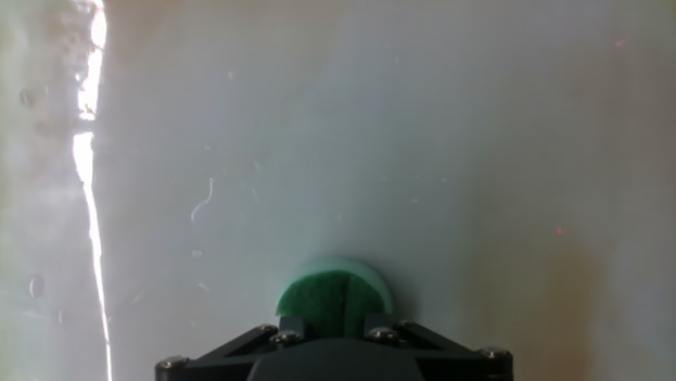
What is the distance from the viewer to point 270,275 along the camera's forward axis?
270 mm

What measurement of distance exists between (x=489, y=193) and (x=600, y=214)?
61 mm

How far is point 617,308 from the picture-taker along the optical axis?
0.876 feet

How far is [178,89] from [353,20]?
10.3cm

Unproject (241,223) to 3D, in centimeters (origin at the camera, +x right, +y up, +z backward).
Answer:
(-5.3, -1.8, -27.0)

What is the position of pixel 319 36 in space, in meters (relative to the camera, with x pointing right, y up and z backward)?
(-0.010, 0.084, -0.267)

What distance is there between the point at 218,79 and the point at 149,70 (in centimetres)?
3.8

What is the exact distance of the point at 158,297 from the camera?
0.890 feet

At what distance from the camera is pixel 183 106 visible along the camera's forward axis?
26.9 cm

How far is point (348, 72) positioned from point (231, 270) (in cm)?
12.6

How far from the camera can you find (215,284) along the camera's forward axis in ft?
0.888

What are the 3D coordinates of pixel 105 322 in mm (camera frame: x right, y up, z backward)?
(-127, -72, -272)

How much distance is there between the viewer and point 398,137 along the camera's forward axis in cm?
26.8

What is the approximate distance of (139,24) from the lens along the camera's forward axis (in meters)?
0.269

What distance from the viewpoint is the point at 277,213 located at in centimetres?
27.0

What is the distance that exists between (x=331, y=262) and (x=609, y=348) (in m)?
0.158

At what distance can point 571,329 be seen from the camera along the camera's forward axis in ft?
0.878
